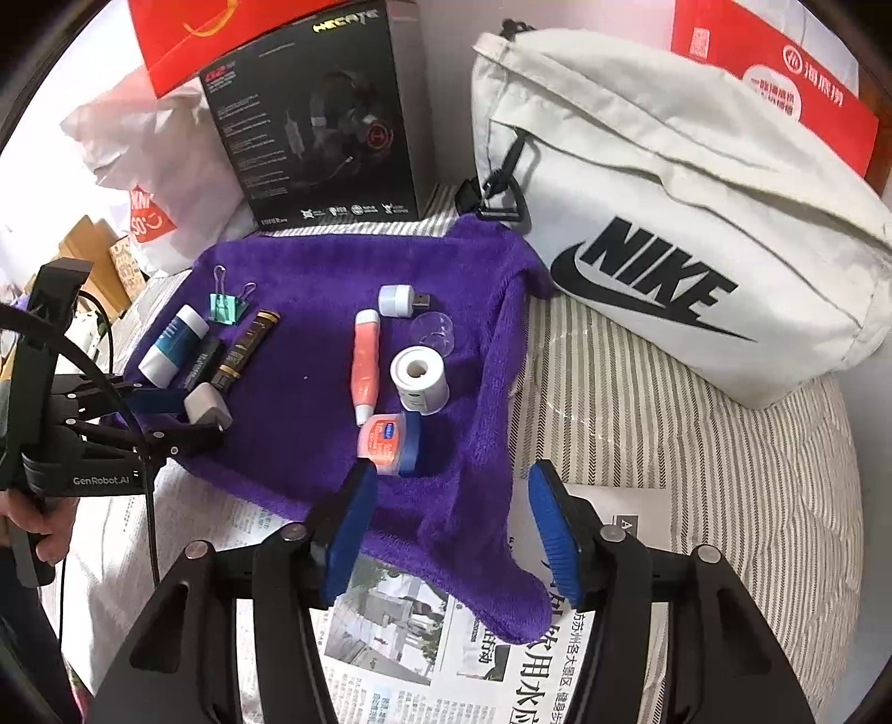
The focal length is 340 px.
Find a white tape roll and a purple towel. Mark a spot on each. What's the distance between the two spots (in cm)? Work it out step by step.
White tape roll: pixel (416, 370), depth ≈ 19.1 cm
Purple towel: pixel (289, 451), depth ≈ 19.6 cm
Gap across the image ≈ 9.7 cm
Depth gap = 19.6 - 19.1 = 0.5 cm
Distance = √(gap across the image² + depth gap²) = √(9.7² + 0.5²) = 9.7 cm
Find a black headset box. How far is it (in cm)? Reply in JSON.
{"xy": [320, 109], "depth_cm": 21.7}
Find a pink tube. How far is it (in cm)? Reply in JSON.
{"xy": [363, 375], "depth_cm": 20.6}
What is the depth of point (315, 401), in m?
0.213
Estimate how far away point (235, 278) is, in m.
0.289
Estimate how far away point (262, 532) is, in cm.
17.2
